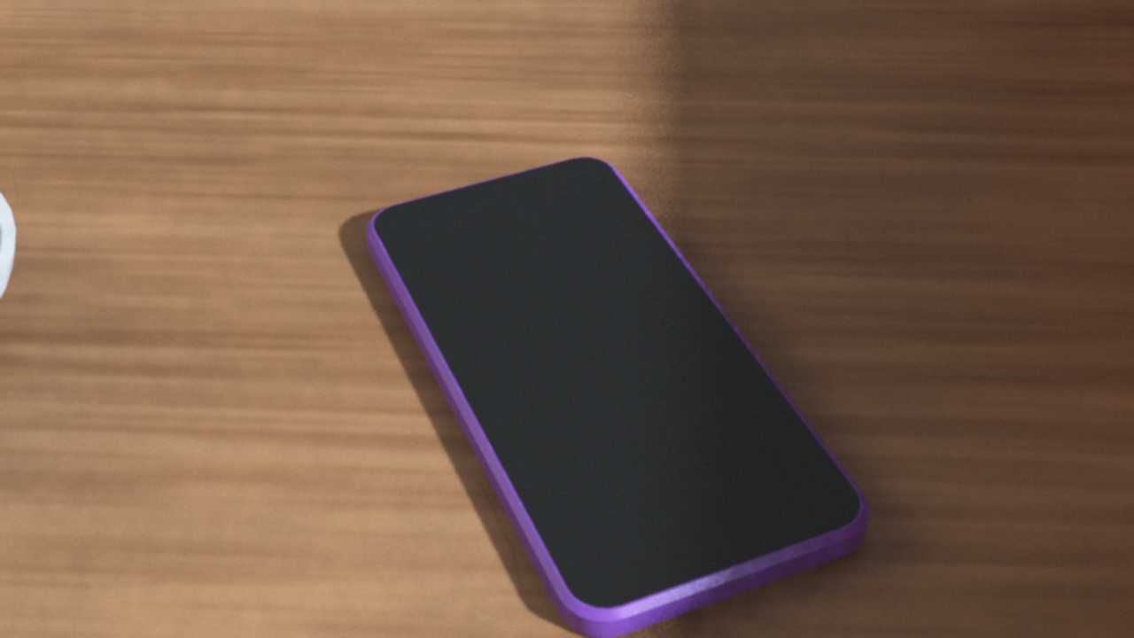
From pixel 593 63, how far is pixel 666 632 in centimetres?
20.5

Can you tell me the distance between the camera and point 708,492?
0.322m

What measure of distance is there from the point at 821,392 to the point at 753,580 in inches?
2.40

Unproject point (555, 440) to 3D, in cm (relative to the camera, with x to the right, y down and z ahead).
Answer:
(-0.2, 2.6, 33.4)

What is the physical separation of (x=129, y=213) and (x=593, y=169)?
0.121 m

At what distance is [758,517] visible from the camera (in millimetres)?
317

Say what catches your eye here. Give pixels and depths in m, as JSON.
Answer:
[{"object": "phone", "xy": [610, 397], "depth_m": 0.343}]

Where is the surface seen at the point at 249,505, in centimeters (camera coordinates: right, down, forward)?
(-6.7, 4.0, 33.2)

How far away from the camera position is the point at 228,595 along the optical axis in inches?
12.37

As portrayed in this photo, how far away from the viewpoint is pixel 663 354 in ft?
1.160

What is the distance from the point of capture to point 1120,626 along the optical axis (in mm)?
306

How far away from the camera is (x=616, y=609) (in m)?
0.301

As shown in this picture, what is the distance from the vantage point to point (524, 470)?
1.074 feet

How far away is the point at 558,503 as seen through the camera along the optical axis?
32.1cm

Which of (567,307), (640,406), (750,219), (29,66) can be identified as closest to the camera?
(640,406)

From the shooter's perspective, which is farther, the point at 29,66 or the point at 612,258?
the point at 29,66

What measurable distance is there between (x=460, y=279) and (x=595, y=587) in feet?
0.321

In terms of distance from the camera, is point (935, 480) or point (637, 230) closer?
point (935, 480)
